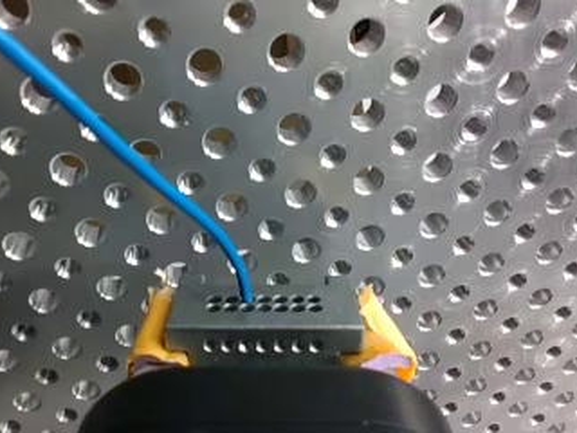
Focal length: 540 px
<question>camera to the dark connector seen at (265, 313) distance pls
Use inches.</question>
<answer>About 4.6 in</answer>
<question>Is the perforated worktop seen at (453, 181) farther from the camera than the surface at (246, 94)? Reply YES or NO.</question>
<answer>YES</answer>
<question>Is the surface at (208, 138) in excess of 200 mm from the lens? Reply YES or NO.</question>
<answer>NO</answer>
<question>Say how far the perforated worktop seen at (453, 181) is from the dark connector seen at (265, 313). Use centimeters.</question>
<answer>About 7.8 cm</answer>
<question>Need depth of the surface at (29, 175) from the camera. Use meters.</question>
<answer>About 0.138 m</answer>
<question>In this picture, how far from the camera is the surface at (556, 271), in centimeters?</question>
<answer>About 19.2 cm</answer>
